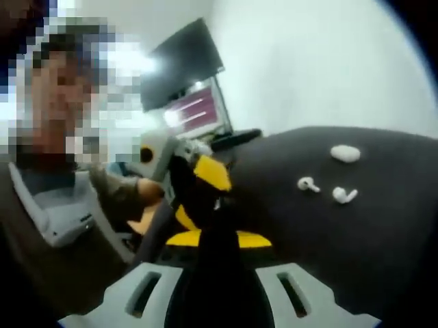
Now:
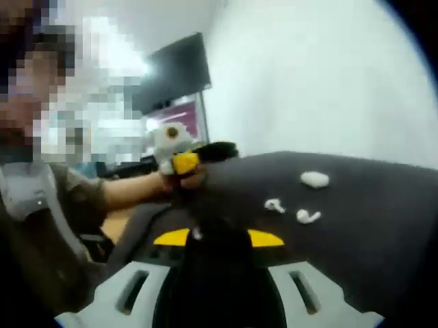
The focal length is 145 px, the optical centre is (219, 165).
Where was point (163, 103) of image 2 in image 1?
[178, 93]
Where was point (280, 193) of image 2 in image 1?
[311, 171]
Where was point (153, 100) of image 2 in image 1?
[166, 92]
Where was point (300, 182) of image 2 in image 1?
[330, 157]
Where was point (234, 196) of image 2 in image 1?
[264, 178]
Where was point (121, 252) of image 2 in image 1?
[148, 251]
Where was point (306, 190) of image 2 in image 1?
[339, 165]
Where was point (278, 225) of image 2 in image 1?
[313, 208]
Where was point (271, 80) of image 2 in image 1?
[283, 54]
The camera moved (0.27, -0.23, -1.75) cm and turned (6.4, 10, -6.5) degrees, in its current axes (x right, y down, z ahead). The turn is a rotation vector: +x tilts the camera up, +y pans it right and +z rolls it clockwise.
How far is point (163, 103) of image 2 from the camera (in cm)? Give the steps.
Match in image 1: (178, 93)
Lens distortion: too large to triangulate
Estimated depth: about 76.7 cm
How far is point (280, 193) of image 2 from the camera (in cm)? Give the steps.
Match in image 1: (311, 171)
Lens distortion: too large to triangulate
Estimated depth: about 23.9 cm
